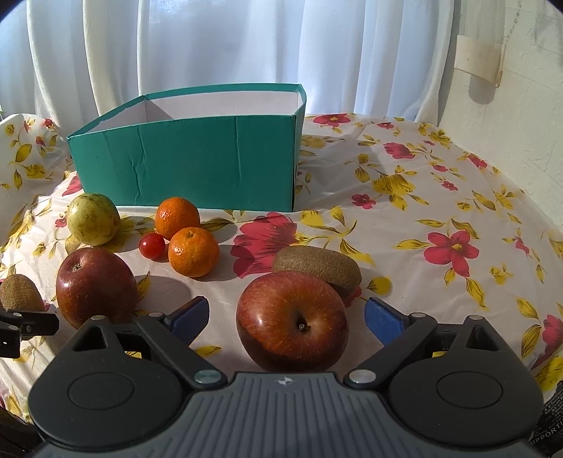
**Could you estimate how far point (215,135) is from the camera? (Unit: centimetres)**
Somewhere near 22.7 centimetres.

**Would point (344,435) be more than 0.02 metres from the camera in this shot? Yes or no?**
Yes.

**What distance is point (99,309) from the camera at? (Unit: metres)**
0.145 metres or so.

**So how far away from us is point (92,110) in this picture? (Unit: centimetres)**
It's about 47.1 centimetres away.

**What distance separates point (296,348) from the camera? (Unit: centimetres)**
The camera is 12.8 centimetres from point (296,348).

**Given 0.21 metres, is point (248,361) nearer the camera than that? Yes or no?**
Yes.

